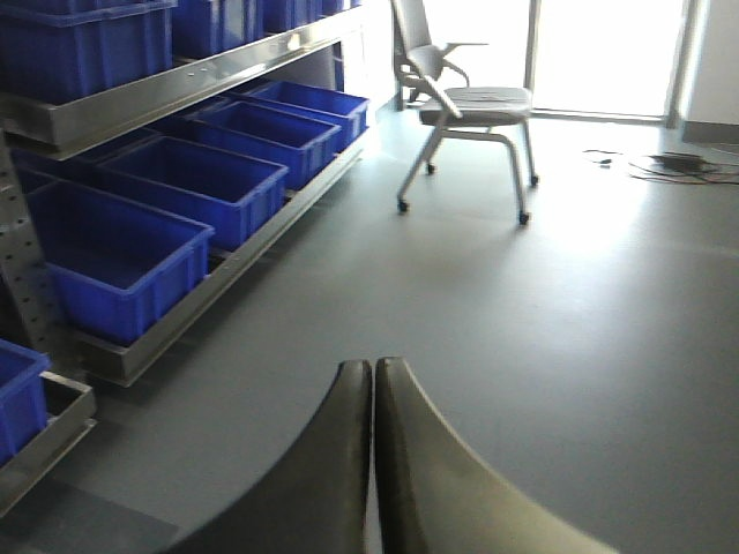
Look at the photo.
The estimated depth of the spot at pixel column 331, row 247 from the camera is 2.19 m.
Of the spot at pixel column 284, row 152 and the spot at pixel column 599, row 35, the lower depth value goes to the spot at pixel column 284, row 152.
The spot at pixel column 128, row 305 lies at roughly 1.26 m from the camera.
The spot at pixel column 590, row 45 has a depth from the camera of 3.51 m.
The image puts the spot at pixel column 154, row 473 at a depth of 1.27 m.
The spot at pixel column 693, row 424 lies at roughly 1.33 m from the camera.
